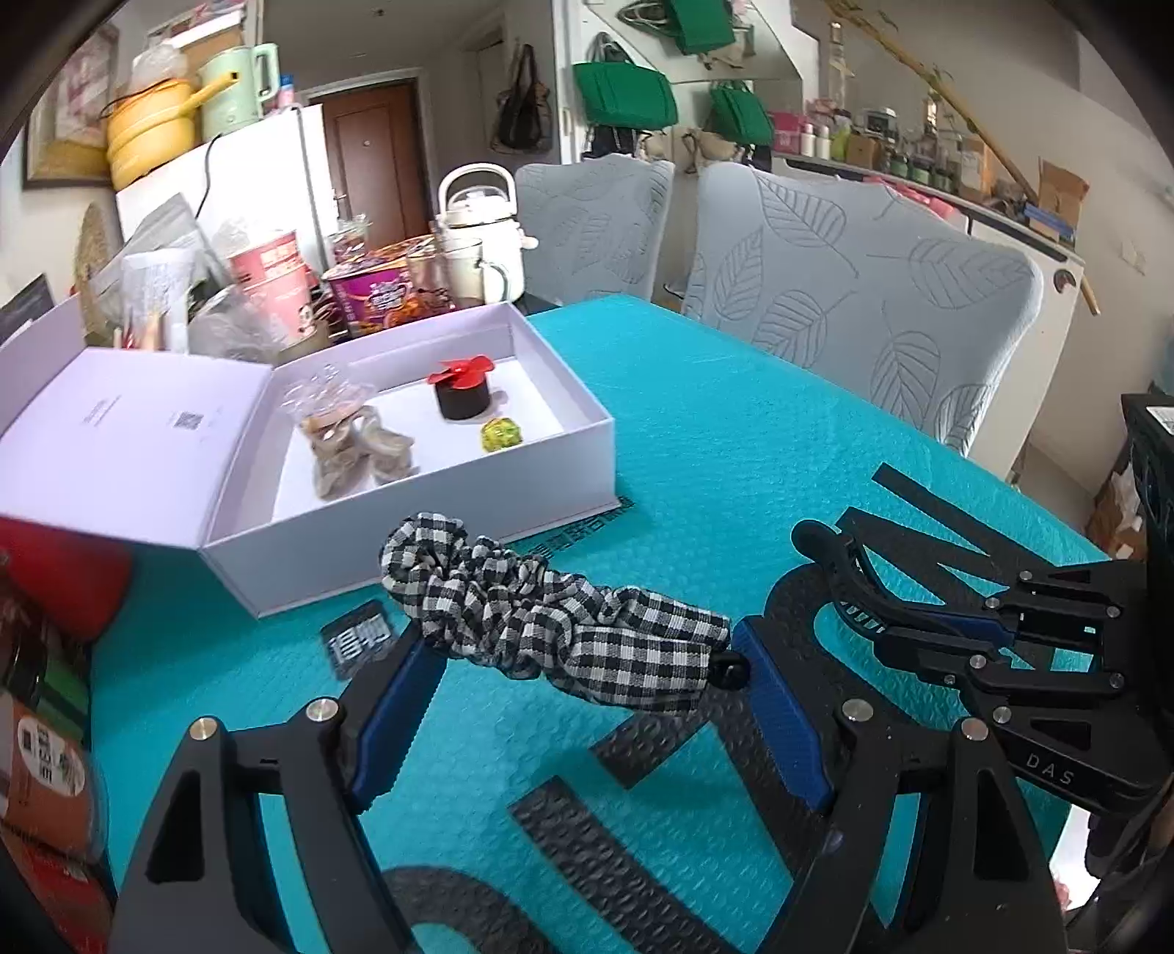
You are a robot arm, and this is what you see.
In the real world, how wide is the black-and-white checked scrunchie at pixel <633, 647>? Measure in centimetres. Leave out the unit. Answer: 2.7
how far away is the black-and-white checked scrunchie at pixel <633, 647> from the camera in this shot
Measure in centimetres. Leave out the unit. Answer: 9.7
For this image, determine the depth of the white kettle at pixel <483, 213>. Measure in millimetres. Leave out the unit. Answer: 451
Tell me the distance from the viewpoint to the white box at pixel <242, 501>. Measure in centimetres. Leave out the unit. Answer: 21.4
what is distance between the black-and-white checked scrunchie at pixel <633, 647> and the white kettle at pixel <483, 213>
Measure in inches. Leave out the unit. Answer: 20.9
